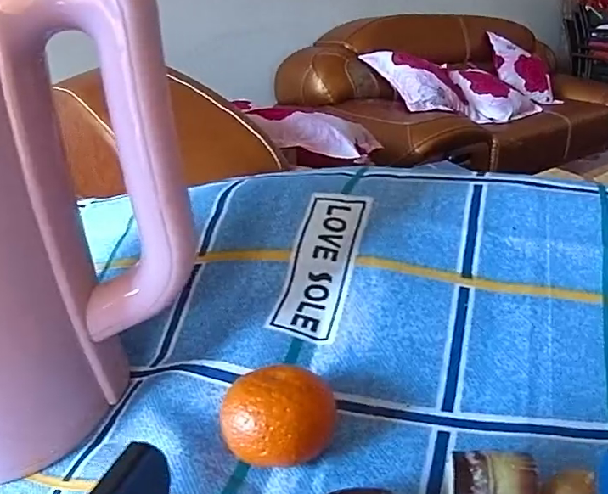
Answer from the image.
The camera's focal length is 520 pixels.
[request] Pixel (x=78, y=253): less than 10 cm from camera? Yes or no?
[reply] No
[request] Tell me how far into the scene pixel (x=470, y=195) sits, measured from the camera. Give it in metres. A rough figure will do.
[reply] Estimated at 0.30 m.
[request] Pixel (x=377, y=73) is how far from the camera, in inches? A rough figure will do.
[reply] Looks like 87 in.
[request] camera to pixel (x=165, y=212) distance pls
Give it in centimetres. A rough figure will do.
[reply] That's 20 cm.
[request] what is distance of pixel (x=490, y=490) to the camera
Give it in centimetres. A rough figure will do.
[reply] Maybe 15 cm.
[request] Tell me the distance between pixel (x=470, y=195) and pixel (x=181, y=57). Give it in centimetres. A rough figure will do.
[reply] Around 211 cm, point to point.
